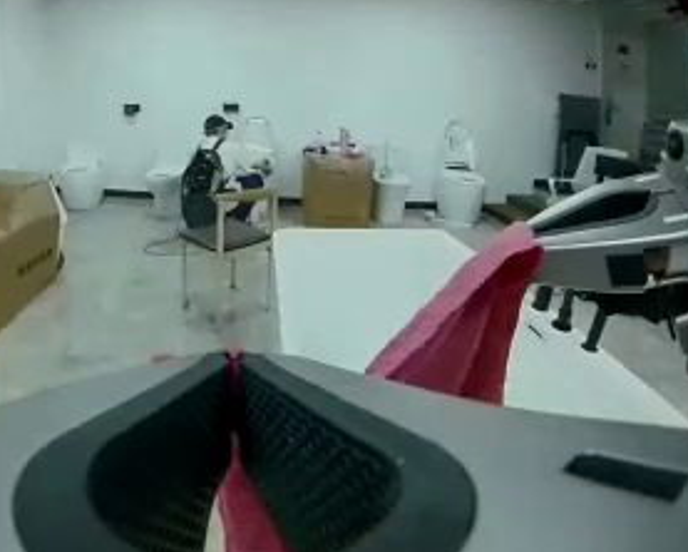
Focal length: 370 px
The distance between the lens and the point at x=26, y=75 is 2.68 metres.
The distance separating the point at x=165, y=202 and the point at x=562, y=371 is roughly 3.47 metres.
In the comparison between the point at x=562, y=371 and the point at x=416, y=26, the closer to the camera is the point at x=562, y=371.
